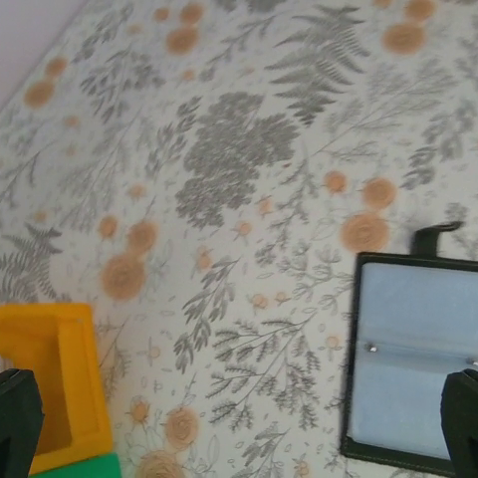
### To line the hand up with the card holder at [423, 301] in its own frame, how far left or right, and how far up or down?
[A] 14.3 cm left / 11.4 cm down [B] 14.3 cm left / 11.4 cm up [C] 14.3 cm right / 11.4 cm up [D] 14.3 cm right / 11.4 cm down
D

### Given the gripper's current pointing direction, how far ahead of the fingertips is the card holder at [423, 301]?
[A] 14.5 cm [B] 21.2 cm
B

